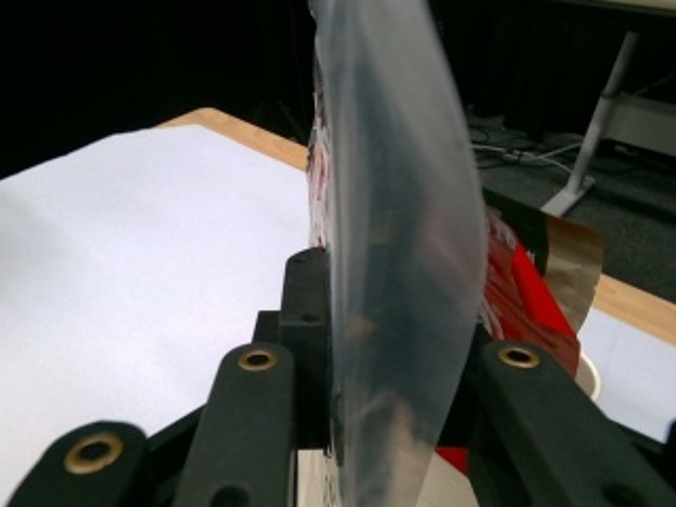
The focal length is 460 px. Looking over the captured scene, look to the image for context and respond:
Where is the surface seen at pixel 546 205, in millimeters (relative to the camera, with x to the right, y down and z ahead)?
(729, -167, 1637)

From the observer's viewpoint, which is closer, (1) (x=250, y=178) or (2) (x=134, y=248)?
(2) (x=134, y=248)

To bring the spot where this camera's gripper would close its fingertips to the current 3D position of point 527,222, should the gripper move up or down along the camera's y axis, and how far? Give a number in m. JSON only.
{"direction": "up", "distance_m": 0.023}

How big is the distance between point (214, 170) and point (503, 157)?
1.614m

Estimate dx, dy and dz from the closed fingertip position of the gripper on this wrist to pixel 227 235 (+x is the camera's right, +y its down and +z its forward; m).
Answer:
(-0.126, -0.028, 0.385)

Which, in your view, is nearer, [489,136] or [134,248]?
[134,248]

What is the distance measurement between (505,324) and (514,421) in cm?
7.2

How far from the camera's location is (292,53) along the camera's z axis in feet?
5.185

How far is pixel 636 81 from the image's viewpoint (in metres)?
1.601

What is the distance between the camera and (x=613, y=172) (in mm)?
1835

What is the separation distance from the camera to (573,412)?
2.46 inches

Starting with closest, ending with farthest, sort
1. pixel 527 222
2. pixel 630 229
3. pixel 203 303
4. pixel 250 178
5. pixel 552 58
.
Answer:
1. pixel 527 222
2. pixel 203 303
3. pixel 250 178
4. pixel 630 229
5. pixel 552 58

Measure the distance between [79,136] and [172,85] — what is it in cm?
33.8

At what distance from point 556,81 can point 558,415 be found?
7.079 feet

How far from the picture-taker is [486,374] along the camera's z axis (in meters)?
0.072

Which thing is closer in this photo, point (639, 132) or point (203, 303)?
point (203, 303)

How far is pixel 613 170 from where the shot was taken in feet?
6.078

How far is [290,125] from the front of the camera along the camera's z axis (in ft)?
5.595

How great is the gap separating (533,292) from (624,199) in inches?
73.41

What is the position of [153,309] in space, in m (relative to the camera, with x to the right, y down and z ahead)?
(-0.170, 0.052, 0.415)

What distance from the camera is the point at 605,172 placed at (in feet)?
6.022

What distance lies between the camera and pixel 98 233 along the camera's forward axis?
1.628 ft

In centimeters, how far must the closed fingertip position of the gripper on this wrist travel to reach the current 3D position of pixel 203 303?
33.7

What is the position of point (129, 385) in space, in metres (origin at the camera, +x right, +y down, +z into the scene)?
(-0.164, 0.104, 0.353)

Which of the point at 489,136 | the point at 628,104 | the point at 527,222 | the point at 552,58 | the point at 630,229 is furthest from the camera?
the point at 489,136

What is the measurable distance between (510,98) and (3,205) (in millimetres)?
2035

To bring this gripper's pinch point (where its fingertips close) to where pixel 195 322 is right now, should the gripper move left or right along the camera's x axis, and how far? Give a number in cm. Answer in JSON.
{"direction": "left", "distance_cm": 13.2}
